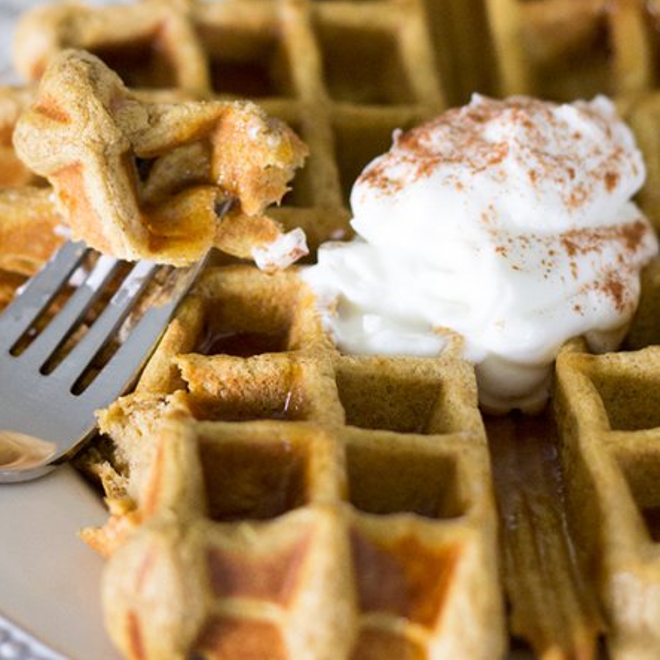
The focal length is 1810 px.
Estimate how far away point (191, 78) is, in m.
0.37
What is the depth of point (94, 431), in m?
0.31
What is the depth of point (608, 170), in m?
0.34
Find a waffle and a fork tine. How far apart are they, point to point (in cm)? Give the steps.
Waffle: pixel (177, 174), depth ≈ 32.5 cm
Fork tine: pixel (137, 347), depth ≈ 32.3 cm
Offset across the image ≈ 3.2 cm
Depth offset = 32.5 - 32.3 = 0.2 cm
Total distance = √(offset across the image² + depth offset²) = √(3.2² + 0.2²) = 3.2 cm
